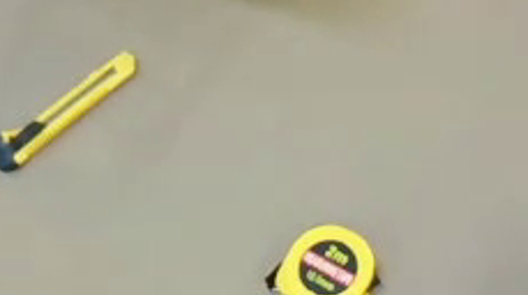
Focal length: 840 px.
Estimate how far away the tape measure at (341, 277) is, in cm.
56.0
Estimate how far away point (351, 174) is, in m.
0.579
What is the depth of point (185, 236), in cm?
60.4
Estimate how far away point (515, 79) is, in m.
0.565
